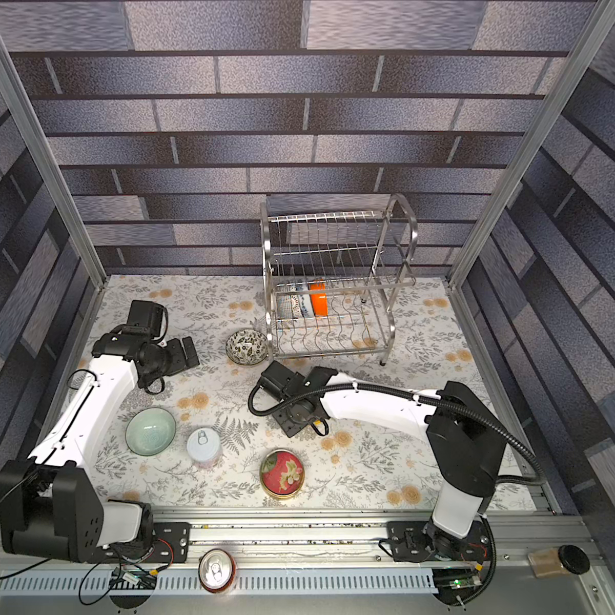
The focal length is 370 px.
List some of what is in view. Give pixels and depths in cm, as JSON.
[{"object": "dark glass patterned bowl", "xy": [285, 302], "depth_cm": 100.6}]
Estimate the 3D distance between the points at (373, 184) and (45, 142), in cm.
85.1
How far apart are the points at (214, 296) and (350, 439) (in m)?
0.591
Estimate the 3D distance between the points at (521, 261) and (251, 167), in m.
0.745
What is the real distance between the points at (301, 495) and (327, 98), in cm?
89.9
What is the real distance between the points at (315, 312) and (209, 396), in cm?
36.5
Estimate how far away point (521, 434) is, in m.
0.954
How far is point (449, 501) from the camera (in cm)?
58.5
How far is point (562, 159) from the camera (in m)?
0.830
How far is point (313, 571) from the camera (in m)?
0.729
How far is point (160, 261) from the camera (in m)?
1.225
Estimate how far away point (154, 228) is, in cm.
112.4
